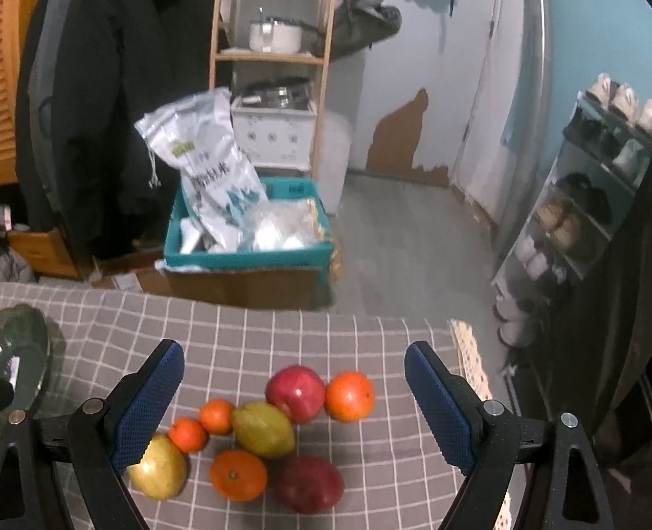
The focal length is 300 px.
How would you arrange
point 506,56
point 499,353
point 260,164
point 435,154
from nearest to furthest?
point 260,164
point 499,353
point 506,56
point 435,154

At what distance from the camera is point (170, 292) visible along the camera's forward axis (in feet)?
2.54

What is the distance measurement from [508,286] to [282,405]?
1.17m

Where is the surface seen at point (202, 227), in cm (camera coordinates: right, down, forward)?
(-27.0, -8.2, 61.9)

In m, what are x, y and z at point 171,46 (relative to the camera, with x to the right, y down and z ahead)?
(-0.347, -0.519, 0.503)

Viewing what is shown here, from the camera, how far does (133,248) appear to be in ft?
2.78

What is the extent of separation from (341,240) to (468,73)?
1.24 metres

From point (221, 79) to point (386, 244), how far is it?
2.956ft

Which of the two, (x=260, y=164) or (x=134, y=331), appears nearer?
(x=134, y=331)

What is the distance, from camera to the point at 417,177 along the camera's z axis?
1772mm

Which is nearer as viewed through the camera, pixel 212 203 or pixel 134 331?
pixel 134 331

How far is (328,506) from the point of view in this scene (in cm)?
23.9

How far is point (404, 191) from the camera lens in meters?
1.67

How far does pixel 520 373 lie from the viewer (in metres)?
0.78

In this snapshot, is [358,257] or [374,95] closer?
[358,257]

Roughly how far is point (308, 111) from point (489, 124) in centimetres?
123.8

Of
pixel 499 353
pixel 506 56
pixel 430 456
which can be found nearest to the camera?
pixel 430 456

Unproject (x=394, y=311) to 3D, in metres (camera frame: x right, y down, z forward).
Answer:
(0.236, 0.155, 1.001)

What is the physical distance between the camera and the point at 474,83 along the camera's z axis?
1.35 m

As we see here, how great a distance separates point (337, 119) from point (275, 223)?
632 mm

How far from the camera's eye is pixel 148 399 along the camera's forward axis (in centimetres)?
7.4

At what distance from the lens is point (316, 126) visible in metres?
0.72

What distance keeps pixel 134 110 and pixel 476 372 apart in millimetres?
808
